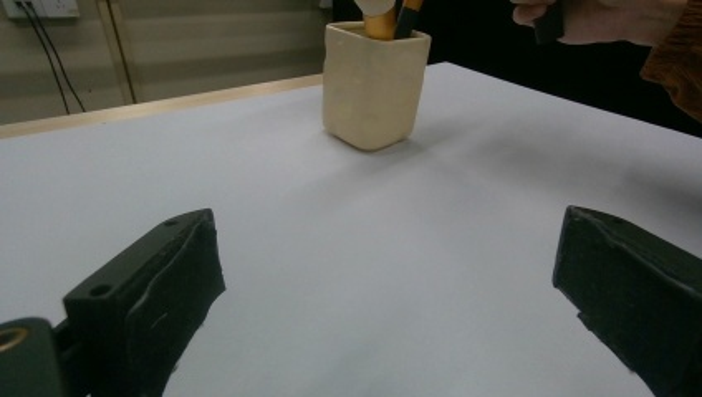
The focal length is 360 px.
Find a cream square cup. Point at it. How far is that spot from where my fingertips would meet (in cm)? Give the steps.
Where the fingertips would meet: pixel (382, 222), depth ≈ 11.4 cm
Cream square cup: pixel (373, 68), depth ≈ 31.4 cm
Ahead = object depth − fingertip depth = 31.4 − 11.4 = 20.0 cm
Right of the fingertips ≈ 0.9 cm
Down from the fingertips ≈ -12.1 cm
Total distance = √(ahead² + right² + down²) = √(20.0² + 0.9² + (-12.1)²) = 23.4 cm
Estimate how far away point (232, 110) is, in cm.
42.5
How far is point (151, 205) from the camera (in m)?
0.267
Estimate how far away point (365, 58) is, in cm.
31.3
